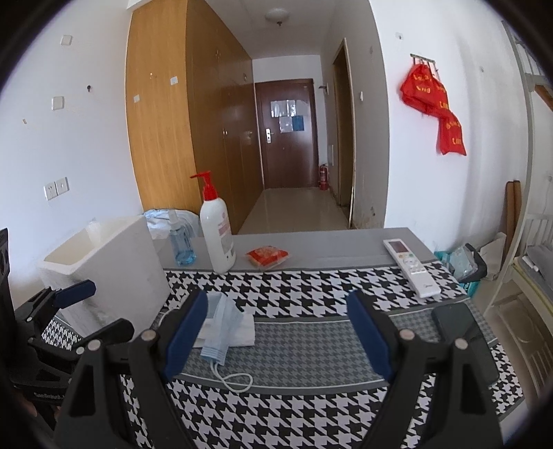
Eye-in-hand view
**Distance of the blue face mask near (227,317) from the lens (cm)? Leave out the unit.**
25.3

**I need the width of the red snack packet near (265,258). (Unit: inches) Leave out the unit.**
2.5

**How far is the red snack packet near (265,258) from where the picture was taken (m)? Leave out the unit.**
0.412

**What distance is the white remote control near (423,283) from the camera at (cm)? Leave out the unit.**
29.5

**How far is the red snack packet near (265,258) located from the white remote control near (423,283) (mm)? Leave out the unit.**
301

